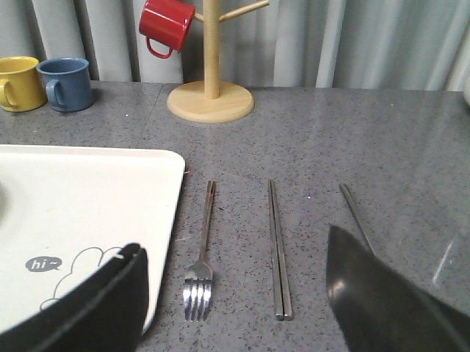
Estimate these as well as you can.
Report fingertip-to-fork at pixel (x=198, y=276) range. -> 0.209 m
Does the TCP fall short of the slim handle at pixel (x=211, y=185) after 0.1 m along its heading? -> yes
Please estimate how far the white plate at pixel (x=76, y=203) lies ahead of the gripper tips along its pointing axis. -> 0.263 m
Which way must you shift to be aligned with the slim handle at pixel (x=211, y=185): left or right? -> left
